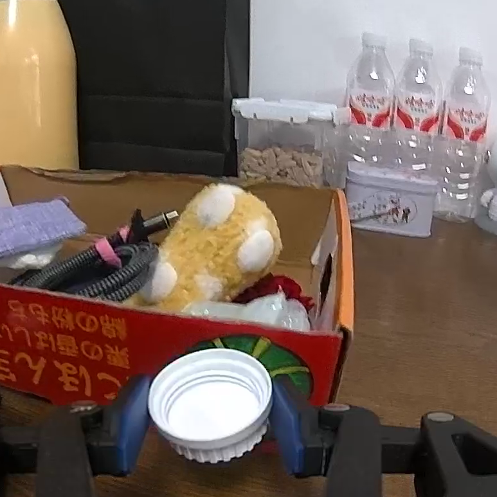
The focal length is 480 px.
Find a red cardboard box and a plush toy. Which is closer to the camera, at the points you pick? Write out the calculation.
Red cardboard box: at (57, 346), depth ≈ 20.7 cm
Plush toy: at (222, 245), depth ≈ 25.6 cm
Comparison: 20.7 < 25.6
Closer to the camera: red cardboard box
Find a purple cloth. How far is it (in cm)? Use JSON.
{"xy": [11, 230], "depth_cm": 29.4}
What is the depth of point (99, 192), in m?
0.422
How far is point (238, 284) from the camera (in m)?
0.267
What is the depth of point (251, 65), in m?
0.608
